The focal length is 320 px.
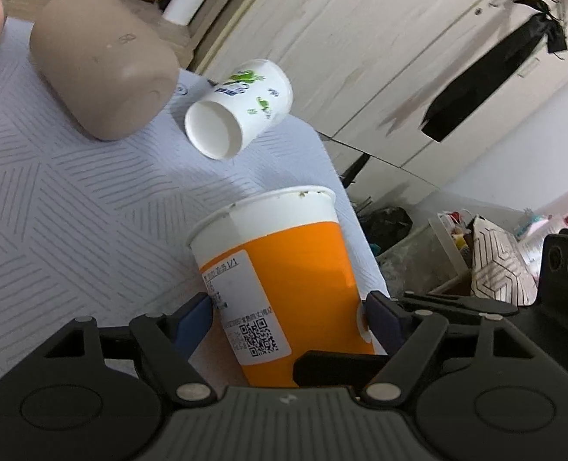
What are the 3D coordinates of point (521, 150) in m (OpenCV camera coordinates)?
(0.962, -0.316, 1.021)

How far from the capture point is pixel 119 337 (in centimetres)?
8.6

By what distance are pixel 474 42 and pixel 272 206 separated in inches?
31.62

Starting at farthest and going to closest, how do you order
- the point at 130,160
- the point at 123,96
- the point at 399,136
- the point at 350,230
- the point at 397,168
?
1. the point at 397,168
2. the point at 399,136
3. the point at 350,230
4. the point at 130,160
5. the point at 123,96

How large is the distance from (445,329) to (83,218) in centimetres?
17.9

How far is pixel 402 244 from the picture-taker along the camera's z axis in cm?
105.2

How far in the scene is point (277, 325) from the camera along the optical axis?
0.426 ft

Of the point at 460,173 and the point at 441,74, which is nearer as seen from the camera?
the point at 441,74

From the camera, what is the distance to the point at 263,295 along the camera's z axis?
0.431 ft

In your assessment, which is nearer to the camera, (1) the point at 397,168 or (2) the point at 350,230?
(2) the point at 350,230

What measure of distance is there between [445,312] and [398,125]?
77.5 centimetres

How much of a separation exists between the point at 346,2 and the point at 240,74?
39.5cm

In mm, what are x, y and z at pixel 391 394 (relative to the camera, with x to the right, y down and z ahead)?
(22, 34, 59)

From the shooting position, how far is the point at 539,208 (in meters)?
0.949

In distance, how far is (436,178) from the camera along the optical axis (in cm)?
121.5

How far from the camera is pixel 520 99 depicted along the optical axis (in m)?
0.868

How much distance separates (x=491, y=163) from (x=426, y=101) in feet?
1.990

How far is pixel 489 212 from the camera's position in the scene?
111.7 cm

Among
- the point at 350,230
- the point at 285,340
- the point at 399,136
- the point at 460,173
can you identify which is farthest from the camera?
the point at 460,173

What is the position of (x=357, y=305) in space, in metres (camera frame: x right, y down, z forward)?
(0.033, 0.034, 0.141)

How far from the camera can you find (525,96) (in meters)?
0.853

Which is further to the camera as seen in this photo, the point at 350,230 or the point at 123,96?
the point at 350,230

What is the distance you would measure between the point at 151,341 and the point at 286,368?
2.62 inches
